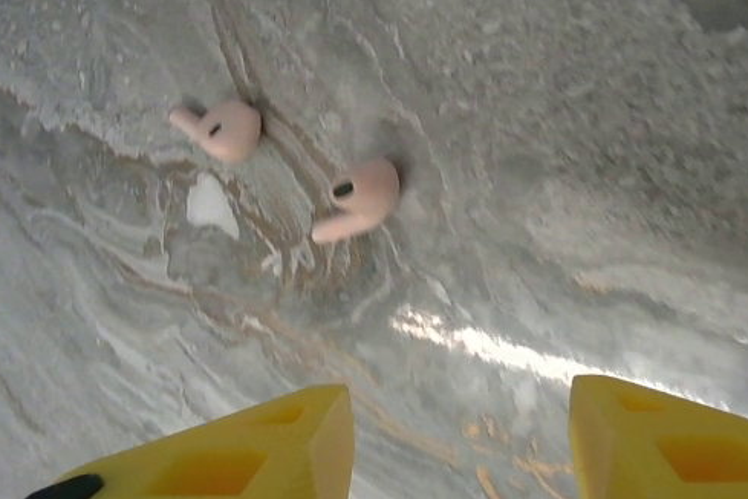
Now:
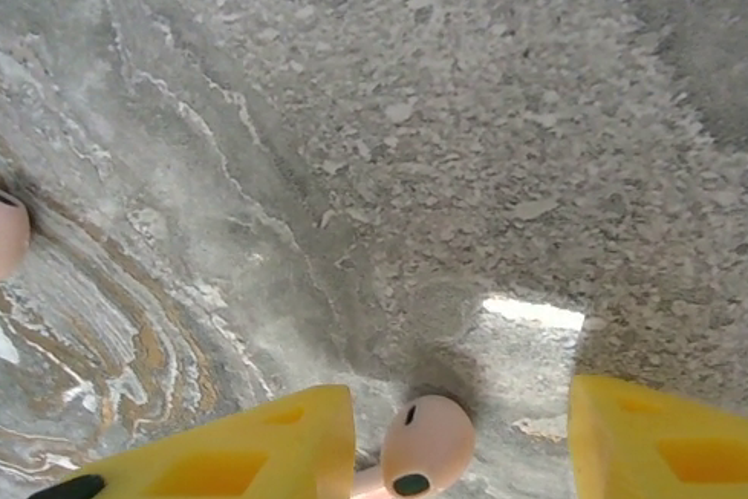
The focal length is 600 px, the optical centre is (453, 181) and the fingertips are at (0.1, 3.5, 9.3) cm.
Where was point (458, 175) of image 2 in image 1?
[528, 69]
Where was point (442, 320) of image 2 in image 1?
[518, 185]
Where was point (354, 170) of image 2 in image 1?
[461, 72]
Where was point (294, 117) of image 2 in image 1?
[426, 37]
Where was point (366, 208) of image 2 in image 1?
[468, 99]
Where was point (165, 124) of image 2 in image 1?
[348, 51]
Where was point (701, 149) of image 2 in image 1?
[693, 34]
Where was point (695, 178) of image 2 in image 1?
[691, 56]
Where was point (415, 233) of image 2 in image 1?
[500, 115]
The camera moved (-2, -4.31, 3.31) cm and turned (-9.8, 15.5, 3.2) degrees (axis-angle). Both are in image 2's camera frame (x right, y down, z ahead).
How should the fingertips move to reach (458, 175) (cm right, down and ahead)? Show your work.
In image 1: (528, 69)
Lens distortion: small
Without the rotation = (528, 69) rotated by (9.8, -15.5, -3.2) degrees = (354, -43)
Parallax in y = -43 - 175 = -218 px
Pixels from centre = -43 - 181 = -224 px
Depth = (focal length × move down - pixels from centre × move ahead) / parallax = (600 × (-4.31) - (-224) × 3.31) / (-218) = (-2586 - (-741.44)) / (-218) = -1844.56 / (-218) = 8.5 cm
Right of the camera = (x - centre x) × depth / focal length = (458 - 453) × 8.5 / 600 = 0.1 cm
Down from the camera = (y - centre y) × depth / focal length = (175 - 181) × 8.5 / 600 = -0.1 cm
From the fingertips = (right, down, depth) - fingertips = (0.1, -0.1, 8.5) - (0.1, 3.5, 9.3) = (0.0, -3.6, -0.8) cm
Would the fingertips close on that exact spot? no
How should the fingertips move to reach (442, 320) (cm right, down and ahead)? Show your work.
In image 1: (518, 185)
Lens distortion: small
Without the rotation = (518, 185) rotated by (9.8, -15.5, -3.2) degrees = (351, 81)
Parallax in y = 81 - 320 = -239 px
Pixels from centre = 81 - 181 = -100 px
Depth = (focal length × move down - pixels from centre × move ahead) / parallax = (600 × (-4.31) - (-100) × 3.31) / (-239) = (-2586 - (-331)) / (-239) = -2255 / (-239) = 9.4 cm
Right of the camera = (x - centre x) × depth / focal length = (442 - 453) × 9.4 / 600 = -0.2 cm
Down from the camera = (y - centre y) × depth / focal length = (320 - 181) × 9.4 / 600 = 2.2 cm
From the fingertips = (right, down, depth) - fingertips = (-0.2, 2.2, 9.4) - (0.1, 3.5, 9.3) = (-0.3, -1.3, 0.1) cm
Would the fingertips close on that exact spot? maybe
